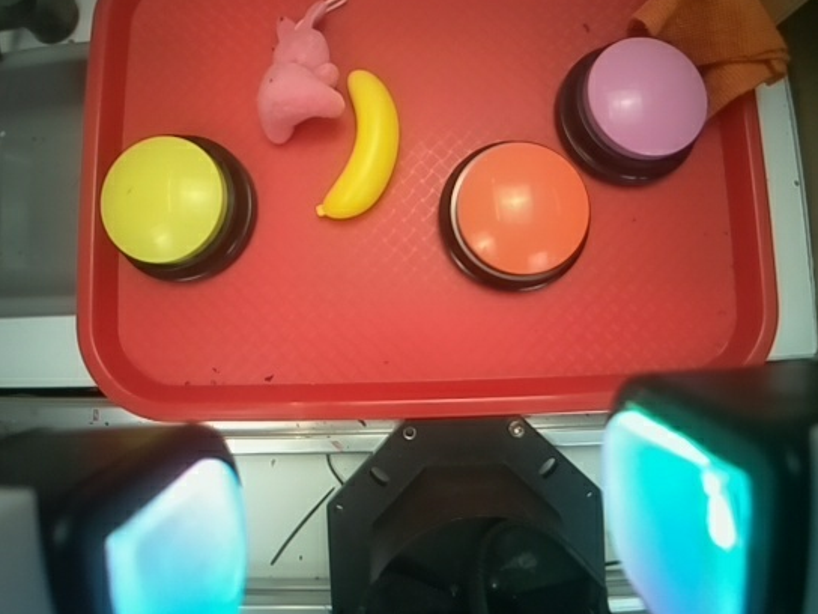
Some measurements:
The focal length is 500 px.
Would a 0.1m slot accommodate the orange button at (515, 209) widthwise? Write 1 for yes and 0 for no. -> 1
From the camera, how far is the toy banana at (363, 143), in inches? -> 11.0in, roughly.
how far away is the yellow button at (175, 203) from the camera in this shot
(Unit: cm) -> It's about 26.2cm away.
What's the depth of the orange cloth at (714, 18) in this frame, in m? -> It's roughly 0.262m from the lens.
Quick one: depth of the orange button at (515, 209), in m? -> 0.262m.
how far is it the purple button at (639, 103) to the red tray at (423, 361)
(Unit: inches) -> Somewhere around 7.4in.
